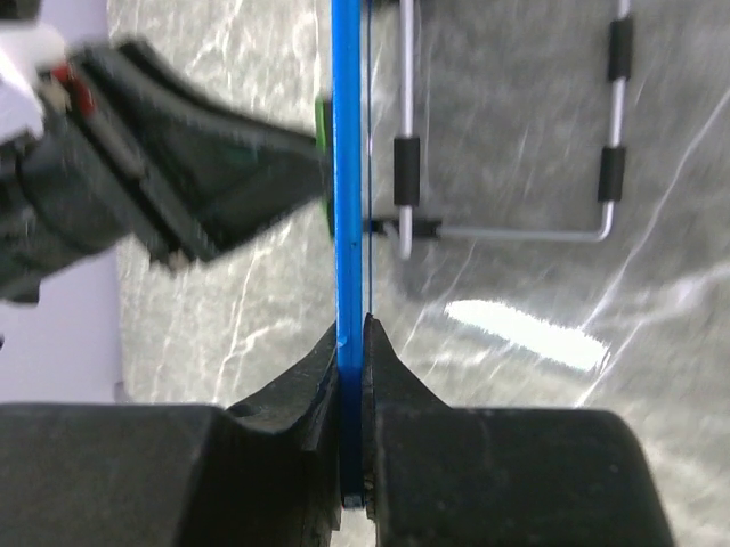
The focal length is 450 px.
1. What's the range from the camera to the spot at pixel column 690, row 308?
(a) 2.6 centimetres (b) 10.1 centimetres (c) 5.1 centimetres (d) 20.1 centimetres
d
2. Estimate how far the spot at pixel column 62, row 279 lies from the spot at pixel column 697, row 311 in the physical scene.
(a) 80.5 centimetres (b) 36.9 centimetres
a
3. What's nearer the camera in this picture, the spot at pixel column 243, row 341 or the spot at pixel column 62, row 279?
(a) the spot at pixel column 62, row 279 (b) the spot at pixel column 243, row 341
b
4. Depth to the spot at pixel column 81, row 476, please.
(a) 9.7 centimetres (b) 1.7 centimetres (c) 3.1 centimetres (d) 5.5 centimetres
c
